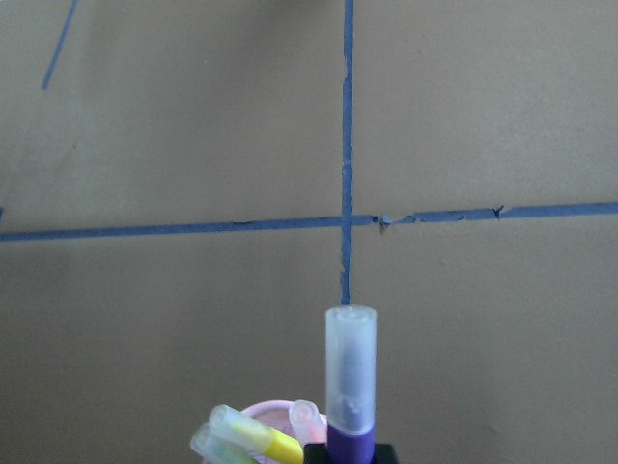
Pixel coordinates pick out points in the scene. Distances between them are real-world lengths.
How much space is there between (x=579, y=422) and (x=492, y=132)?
0.795 ft

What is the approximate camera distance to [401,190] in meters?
0.403

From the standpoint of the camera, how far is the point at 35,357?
0.424 meters

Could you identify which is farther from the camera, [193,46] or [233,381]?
[193,46]

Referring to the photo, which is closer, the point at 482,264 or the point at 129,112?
the point at 482,264

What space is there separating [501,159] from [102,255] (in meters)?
0.393

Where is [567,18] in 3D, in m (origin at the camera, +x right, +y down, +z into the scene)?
(0.251, -0.207, 0.434)

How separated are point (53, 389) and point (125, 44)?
1.380ft

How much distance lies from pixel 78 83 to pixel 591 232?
23.29 inches

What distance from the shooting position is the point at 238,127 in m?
0.478

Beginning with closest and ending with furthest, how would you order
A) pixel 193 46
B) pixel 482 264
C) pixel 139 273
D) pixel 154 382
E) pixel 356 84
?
pixel 482 264, pixel 154 382, pixel 139 273, pixel 356 84, pixel 193 46

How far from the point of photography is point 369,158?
0.424m

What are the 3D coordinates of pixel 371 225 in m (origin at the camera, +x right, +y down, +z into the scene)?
(0.054, -0.004, 0.396)

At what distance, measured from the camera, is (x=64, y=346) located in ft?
1.382

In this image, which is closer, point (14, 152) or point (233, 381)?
point (233, 381)

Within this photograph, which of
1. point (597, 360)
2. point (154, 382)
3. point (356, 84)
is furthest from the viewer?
point (356, 84)

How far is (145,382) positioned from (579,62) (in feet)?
1.601

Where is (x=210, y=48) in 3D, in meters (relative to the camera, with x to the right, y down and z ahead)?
(-0.120, -0.218, 0.536)

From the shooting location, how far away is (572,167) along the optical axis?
374 mm

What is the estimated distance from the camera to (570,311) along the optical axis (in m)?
0.332

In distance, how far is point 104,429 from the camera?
37.9 centimetres

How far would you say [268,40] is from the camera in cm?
51.8

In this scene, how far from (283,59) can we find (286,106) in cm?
6.7
